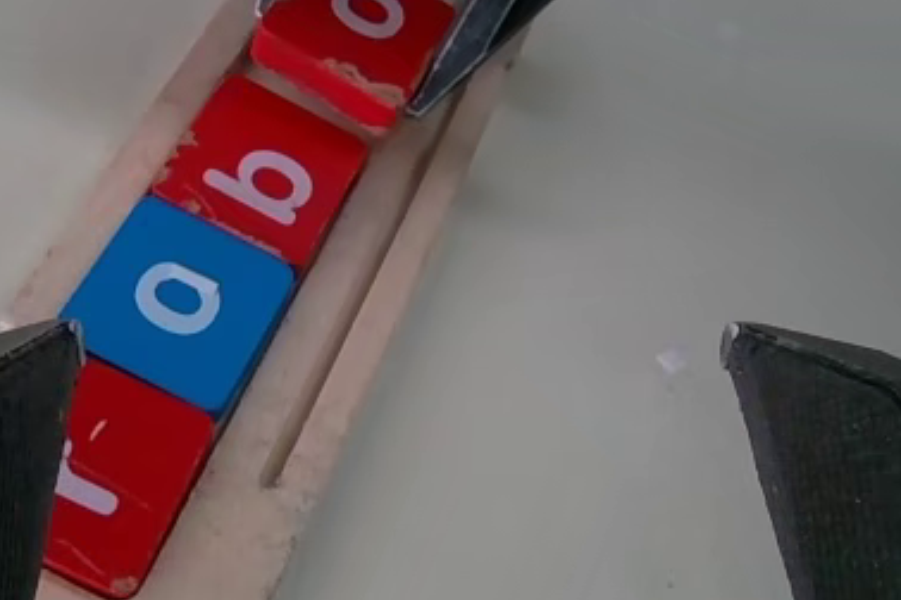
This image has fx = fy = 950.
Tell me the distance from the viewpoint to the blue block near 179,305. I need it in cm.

Depth: 15.7cm.

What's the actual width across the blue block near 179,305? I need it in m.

Close to 0.031m.

